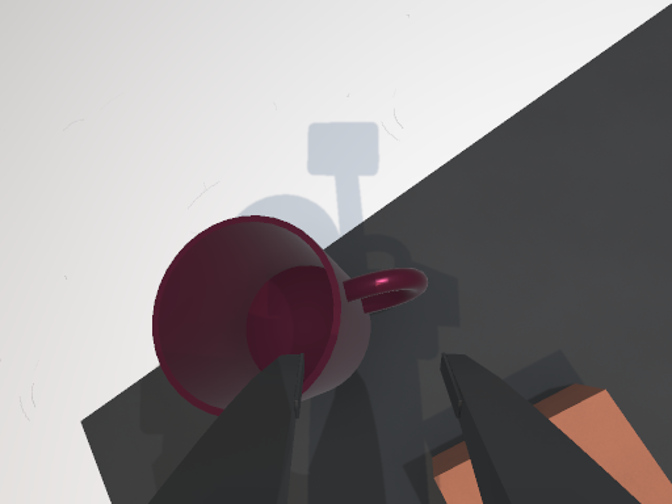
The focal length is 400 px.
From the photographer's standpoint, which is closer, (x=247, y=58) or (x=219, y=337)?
(x=219, y=337)

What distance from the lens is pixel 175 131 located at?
31.5 centimetres

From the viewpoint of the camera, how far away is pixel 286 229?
0.563 feet

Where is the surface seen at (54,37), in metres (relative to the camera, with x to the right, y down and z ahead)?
(-0.257, -0.196, 0.370)

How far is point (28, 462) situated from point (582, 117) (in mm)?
428

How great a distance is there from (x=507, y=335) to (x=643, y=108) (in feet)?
0.54

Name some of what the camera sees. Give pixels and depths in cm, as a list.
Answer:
- block [589,431]: 17.9 cm
- mug [265,310]: 26.1 cm

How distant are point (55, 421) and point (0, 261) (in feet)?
0.45

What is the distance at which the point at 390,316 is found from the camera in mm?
247

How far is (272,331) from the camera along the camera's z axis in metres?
0.26

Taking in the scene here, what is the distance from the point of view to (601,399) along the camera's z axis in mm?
181

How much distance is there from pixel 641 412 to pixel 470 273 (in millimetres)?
110

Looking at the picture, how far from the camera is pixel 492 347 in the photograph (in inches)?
9.12

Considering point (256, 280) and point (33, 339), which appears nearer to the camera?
point (256, 280)

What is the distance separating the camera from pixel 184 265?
0.18 m

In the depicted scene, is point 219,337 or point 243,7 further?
point 243,7

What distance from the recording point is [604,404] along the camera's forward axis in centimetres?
18.1

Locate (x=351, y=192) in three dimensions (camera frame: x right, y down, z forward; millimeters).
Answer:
(10, -40, 273)
